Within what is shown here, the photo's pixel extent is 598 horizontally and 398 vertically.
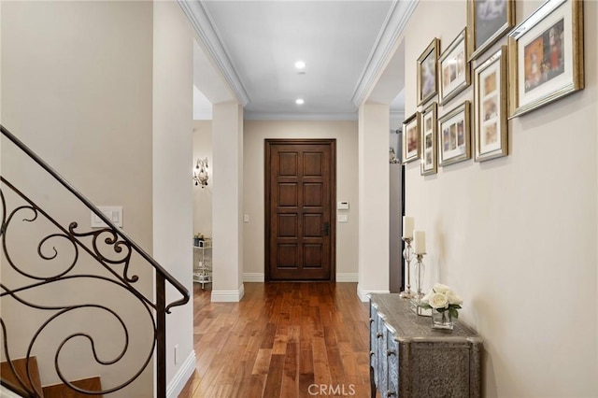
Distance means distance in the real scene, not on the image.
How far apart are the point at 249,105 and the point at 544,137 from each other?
16.0 ft

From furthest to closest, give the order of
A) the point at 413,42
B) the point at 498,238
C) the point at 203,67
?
the point at 203,67 > the point at 413,42 > the point at 498,238

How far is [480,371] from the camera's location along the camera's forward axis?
167 cm

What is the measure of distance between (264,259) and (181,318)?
3632 millimetres

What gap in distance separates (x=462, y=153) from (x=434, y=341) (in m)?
0.90

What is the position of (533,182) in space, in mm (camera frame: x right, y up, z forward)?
(807, 56, 1288)

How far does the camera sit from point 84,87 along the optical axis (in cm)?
213

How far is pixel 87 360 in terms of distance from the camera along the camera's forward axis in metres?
2.09

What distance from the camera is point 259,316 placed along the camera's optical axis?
4.32 meters

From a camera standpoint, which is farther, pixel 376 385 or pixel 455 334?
pixel 376 385

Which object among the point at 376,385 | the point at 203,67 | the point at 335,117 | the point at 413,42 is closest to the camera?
the point at 376,385

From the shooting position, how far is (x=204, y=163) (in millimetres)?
6500

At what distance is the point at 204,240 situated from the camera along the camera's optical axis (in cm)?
613

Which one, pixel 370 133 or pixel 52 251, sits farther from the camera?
pixel 370 133

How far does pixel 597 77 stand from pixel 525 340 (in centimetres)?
90

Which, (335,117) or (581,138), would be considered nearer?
(581,138)

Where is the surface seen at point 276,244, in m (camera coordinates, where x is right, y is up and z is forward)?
(-0.38, -0.76, 6.29)

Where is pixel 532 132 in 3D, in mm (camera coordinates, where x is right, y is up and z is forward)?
(810, 232, 1304)

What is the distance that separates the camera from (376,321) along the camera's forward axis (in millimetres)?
2162

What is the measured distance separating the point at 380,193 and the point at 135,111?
11.9 feet

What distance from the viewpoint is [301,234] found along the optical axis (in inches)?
248

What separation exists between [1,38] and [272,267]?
4.84m

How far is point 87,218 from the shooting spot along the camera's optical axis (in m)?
2.10
